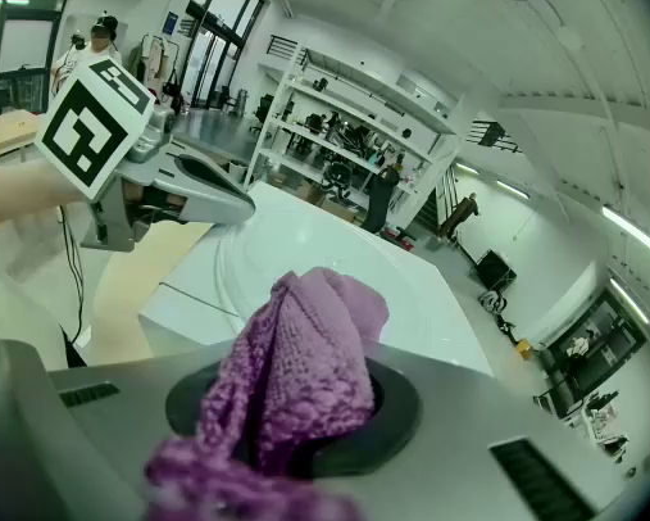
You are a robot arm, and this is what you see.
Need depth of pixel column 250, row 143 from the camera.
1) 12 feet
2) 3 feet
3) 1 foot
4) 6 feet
1) 12 feet

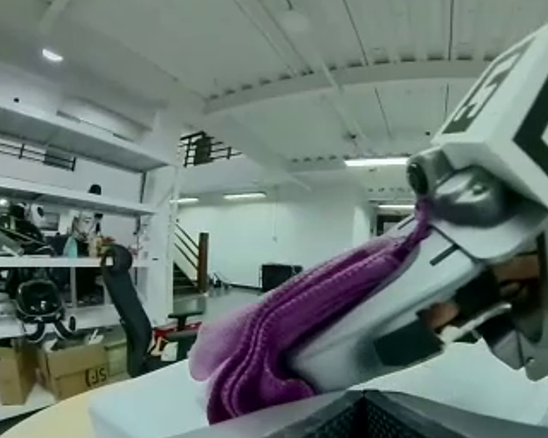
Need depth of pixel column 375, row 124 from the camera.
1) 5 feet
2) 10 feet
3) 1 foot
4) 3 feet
2) 10 feet

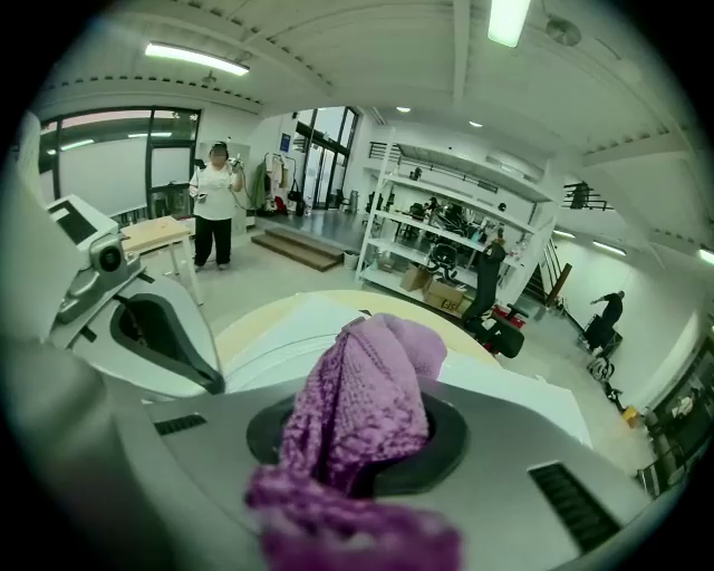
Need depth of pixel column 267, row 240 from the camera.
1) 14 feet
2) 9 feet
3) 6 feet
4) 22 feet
2) 9 feet

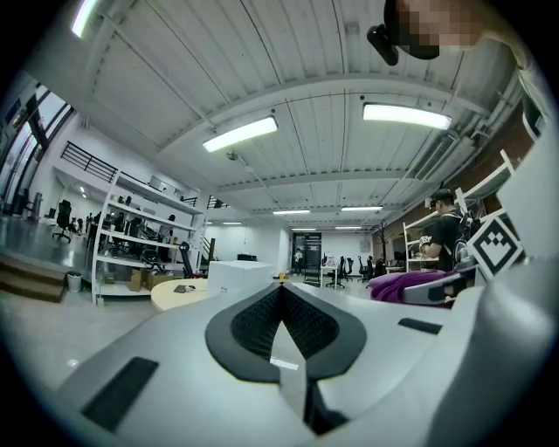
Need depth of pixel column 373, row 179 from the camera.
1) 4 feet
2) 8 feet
2) 8 feet

